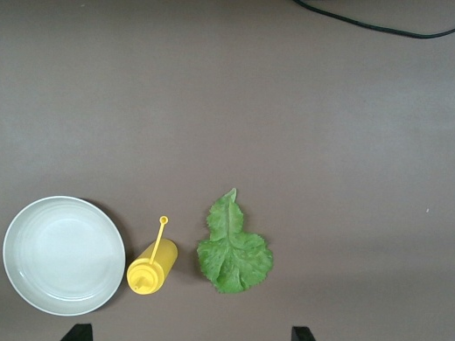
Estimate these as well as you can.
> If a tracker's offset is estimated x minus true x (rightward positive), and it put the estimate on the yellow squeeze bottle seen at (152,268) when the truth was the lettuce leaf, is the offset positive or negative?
Negative.
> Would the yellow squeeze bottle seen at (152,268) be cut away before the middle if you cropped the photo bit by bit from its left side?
Yes.
